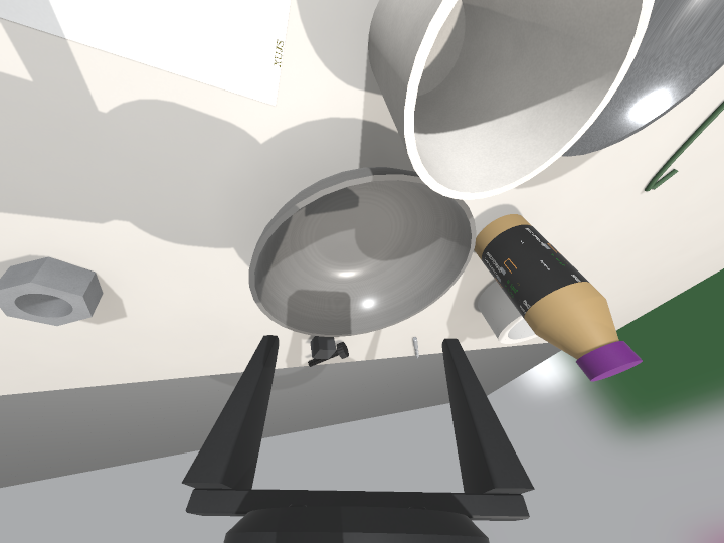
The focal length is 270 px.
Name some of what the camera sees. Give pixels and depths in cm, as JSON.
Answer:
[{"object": "nut", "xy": [52, 283], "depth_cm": 15.8}, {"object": "cup", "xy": [498, 81], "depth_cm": 11.7}, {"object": "bottle", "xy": [553, 297], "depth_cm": 18.6}, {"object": "bowl", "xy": [360, 252], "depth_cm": 22.0}, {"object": "block", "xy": [322, 347], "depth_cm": 29.4}]

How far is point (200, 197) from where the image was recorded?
15.9 centimetres

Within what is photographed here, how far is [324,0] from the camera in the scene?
11.1cm

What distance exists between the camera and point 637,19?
72 millimetres

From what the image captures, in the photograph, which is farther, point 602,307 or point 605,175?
point 605,175

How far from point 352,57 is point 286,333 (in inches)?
9.62

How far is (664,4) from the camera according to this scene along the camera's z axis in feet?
0.46

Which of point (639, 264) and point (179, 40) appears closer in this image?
point (179, 40)

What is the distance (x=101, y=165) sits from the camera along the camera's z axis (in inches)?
5.32

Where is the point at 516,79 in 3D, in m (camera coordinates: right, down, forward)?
(0.063, -0.078, 0.110)

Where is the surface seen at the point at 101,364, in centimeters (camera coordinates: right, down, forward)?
(-24.3, 8.7, 25.3)

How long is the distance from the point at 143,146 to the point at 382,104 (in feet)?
0.40

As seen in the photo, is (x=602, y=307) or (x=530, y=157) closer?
(x=530, y=157)

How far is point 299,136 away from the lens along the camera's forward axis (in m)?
0.15

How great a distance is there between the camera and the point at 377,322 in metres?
0.23

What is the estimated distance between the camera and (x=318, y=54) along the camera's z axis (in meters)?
0.12

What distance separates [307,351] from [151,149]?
0.26 meters

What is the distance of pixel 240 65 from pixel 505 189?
125 mm
